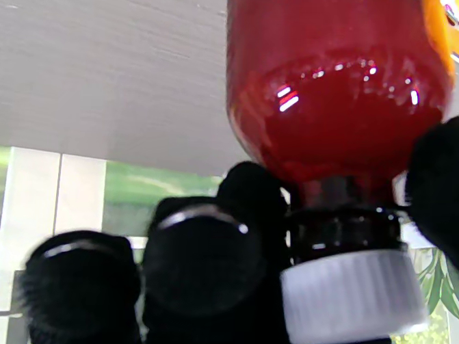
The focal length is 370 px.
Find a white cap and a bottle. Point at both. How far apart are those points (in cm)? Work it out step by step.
White cap: pixel (353, 297), depth ≈ 7.1 cm
Bottle: pixel (341, 73), depth ≈ 7.7 cm
Difference in the image plane ≈ 4.5 cm
Depth difference = 7.7 - 7.1 = 0.6 cm
Distance = √(difference in the image plane² + depth difference²) = √(4.5² + 0.6²) = 4.5 cm
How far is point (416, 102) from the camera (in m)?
0.079
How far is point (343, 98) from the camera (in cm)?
7.8
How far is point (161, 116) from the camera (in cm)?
29.1
